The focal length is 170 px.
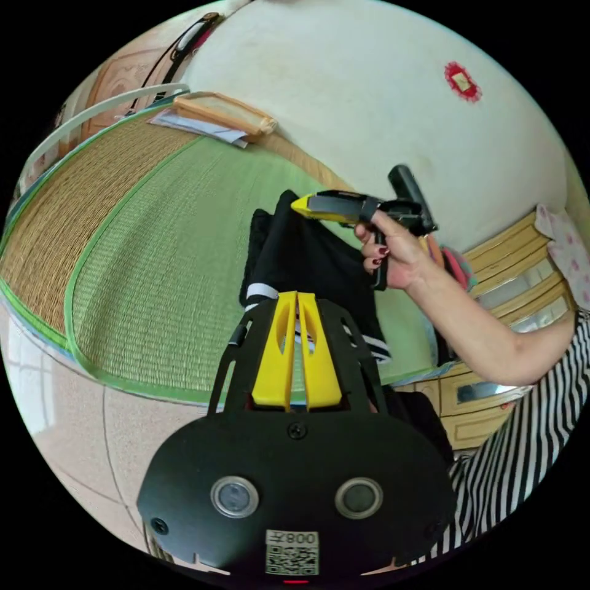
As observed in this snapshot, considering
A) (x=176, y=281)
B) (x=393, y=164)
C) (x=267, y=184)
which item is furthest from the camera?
(x=393, y=164)

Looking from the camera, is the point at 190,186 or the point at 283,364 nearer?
the point at 283,364

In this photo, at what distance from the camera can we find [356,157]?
2.369 feet

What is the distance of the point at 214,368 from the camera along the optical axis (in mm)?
177

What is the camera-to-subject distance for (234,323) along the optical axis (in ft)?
0.703

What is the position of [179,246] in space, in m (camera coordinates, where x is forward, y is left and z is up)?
(0.201, 0.163, 0.077)

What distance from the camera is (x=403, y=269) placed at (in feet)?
0.649

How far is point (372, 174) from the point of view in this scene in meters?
0.816

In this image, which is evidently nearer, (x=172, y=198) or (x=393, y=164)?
(x=172, y=198)

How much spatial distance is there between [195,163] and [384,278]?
433 millimetres

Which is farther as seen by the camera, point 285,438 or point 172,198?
point 172,198

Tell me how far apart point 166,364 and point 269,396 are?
0.509ft

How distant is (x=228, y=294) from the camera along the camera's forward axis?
0.736 ft

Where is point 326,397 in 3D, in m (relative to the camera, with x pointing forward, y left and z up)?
(0.063, -0.012, -0.038)

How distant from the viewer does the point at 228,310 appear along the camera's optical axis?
0.711 feet

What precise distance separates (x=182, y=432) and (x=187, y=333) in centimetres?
15.7

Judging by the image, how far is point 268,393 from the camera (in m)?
0.063

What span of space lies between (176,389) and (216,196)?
0.319m

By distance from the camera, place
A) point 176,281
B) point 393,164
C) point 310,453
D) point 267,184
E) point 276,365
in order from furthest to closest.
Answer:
point 393,164 → point 267,184 → point 176,281 → point 276,365 → point 310,453

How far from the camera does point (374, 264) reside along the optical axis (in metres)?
0.206

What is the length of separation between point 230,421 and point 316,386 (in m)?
0.036

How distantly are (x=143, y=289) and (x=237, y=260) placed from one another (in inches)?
5.56

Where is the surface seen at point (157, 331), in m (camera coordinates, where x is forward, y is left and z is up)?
(0.151, 0.153, -0.033)
